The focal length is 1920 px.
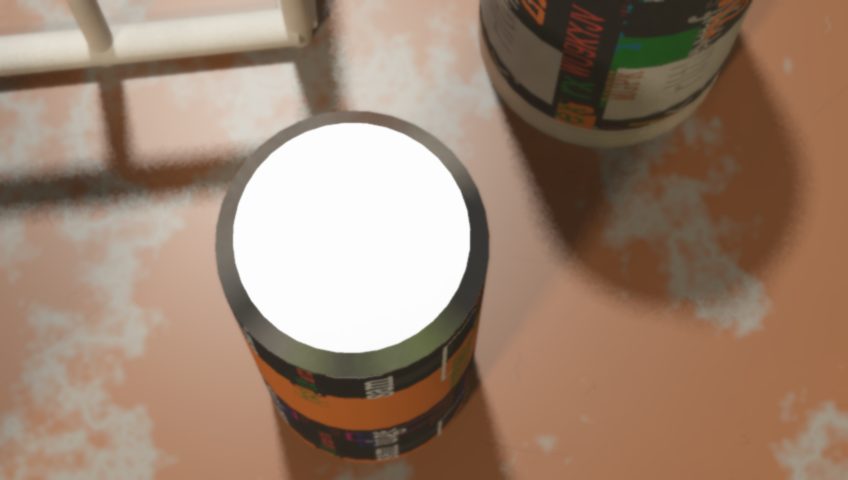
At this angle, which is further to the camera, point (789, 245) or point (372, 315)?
point (789, 245)

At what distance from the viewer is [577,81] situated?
18.26 inches

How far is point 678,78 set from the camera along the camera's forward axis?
46.4cm

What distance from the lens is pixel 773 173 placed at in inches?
20.06

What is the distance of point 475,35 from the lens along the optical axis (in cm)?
51.9

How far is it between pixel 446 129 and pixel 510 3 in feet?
0.23

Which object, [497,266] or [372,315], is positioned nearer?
[372,315]

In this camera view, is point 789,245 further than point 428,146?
Yes

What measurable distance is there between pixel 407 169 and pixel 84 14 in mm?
142

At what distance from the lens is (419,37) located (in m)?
0.52

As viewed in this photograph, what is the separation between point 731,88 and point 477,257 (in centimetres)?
17.0

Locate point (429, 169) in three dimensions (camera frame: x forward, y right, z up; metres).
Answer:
(0.370, 0.001, 0.014)

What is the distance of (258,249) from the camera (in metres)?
0.37

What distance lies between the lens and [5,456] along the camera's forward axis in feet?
1.61

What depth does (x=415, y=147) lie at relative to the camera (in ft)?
1.22

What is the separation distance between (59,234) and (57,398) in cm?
4.3

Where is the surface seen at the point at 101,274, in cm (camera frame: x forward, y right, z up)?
(50.2, -8.4, -0.9)

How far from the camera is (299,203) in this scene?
1.209 feet

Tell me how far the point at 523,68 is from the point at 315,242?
12.8 centimetres

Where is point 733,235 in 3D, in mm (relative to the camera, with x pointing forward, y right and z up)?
(505, 81, 1)

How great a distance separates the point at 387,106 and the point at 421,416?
4.29 inches
